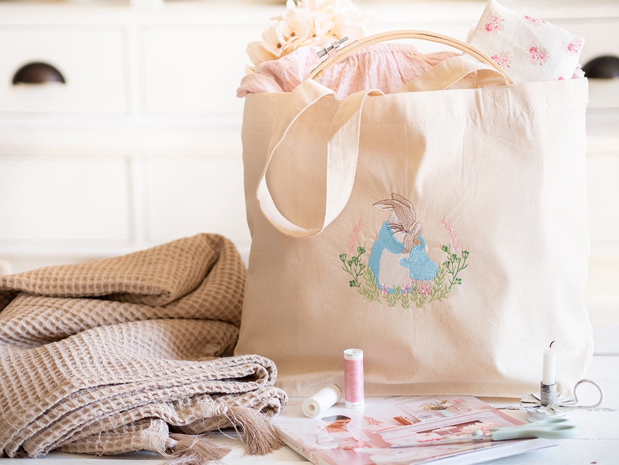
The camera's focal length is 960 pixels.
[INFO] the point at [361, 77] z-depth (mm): 1120
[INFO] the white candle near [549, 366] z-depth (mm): 949
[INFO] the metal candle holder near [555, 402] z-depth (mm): 961
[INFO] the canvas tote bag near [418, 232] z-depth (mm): 1000
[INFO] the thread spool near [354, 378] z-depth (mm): 989
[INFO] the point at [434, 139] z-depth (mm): 990
